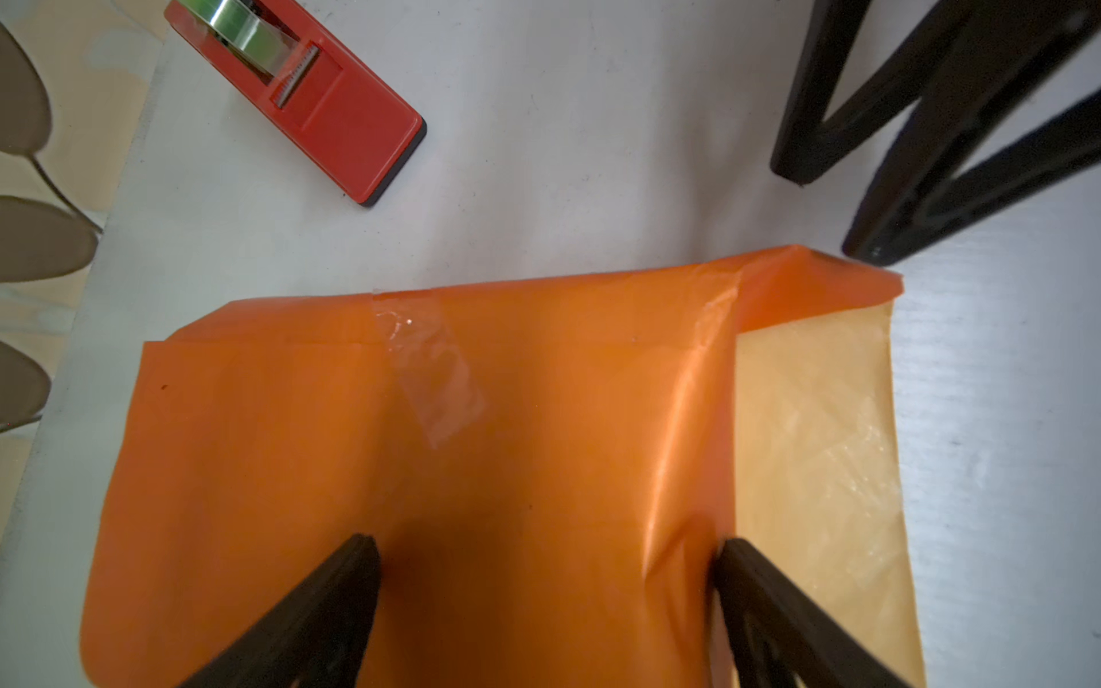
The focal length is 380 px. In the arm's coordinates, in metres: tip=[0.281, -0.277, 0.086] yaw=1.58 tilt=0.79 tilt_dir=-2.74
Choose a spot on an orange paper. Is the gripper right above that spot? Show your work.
Orange paper: at (502, 426)
Going straight down, the gripper lands at: (545, 565)
Gap right in the image ≈ -0.009 m
Gap up in the image ≈ 0.031 m
Image right, in the arm's axes = (cos(yaw), sin(yaw)) = (cos(1.58), sin(1.58)) = (-0.009, 1.000)
Image up, in the arm's axes = (-sin(yaw), cos(yaw)) = (-1.000, -0.009)
Move = gap right × image right + gap up × image up = -0.009 × (-0.009, 1.000) + 0.031 × (-1.000, -0.009) = (-0.031, -0.009) m
Goal = tip + move = (0.281, -0.277) + (-0.031, -0.009) = (0.250, -0.286) m
Distance to move = √((-0.031)² + (-0.009)²) = 0.032 m
Lined up (within 0.02 m)? 0.032 ≥ 0.02, so no
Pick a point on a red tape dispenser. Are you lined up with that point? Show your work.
Red tape dispenser: at (319, 94)
Going straight down, the gripper lands at: (545, 565)
Gap right in the image ≈ -0.119 m
Gap up in the image ≈ 0.182 m
Image right, in the arm's axes = (cos(yaw), sin(yaw)) = (cos(1.58), sin(1.58)) = (-0.009, 1.000)
Image up, in the arm's axes = (-sin(yaw), cos(yaw)) = (-1.000, -0.009)
Move = gap right × image right + gap up × image up = -0.119 × (-0.009, 1.000) + 0.182 × (-1.000, -0.009) = (-0.181, -0.121) m
Goal = tip + move = (0.281, -0.277) + (-0.181, -0.121) = (0.100, -0.398) m
Distance to move = √((-0.181)² + (-0.121)²) = 0.218 m
Lined up (within 0.02 m)? 0.218 ≥ 0.02, so no
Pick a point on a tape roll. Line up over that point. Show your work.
Tape roll: at (261, 44)
Going straight down, the gripper lands at: (545, 565)
Gap right in the image ≈ -0.156 m
Gap up in the image ≈ 0.217 m
Image right, in the arm's axes = (cos(yaw), sin(yaw)) = (cos(1.58), sin(1.58)) = (-0.009, 1.000)
Image up, in the arm's axes = (-sin(yaw), cos(yaw)) = (-1.000, -0.009)
Move = gap right × image right + gap up × image up = -0.156 × (-0.009, 1.000) + 0.217 × (-1.000, -0.009) = (-0.216, -0.158) m
Goal = tip + move = (0.281, -0.277) + (-0.216, -0.158) = (0.065, -0.435) m
Distance to move = √((-0.216)² + (-0.158)²) = 0.268 m
Lined up already (within 0.02 m)? 0.268 ≥ 0.02, so no
